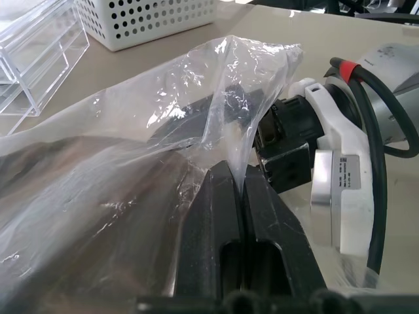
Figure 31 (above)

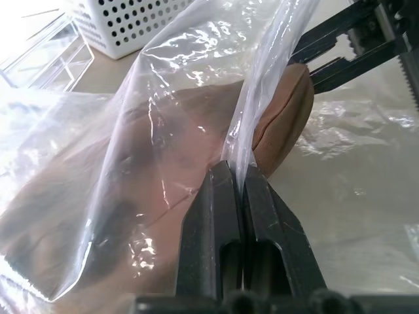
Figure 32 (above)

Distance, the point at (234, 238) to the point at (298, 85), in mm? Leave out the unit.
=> 76
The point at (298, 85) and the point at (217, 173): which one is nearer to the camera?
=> point at (217, 173)
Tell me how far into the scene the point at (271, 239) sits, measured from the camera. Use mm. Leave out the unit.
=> 68
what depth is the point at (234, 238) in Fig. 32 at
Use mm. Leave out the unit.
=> 61
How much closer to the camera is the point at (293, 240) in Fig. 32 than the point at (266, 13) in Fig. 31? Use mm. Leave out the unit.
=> 418
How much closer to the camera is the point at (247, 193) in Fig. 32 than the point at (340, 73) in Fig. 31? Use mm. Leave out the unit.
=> 64
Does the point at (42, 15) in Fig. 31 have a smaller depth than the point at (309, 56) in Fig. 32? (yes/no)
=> no
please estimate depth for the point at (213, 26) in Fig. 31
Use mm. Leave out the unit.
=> 425
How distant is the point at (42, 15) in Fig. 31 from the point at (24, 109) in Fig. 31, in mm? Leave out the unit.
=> 118
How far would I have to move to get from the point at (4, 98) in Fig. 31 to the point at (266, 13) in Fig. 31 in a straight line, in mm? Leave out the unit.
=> 444
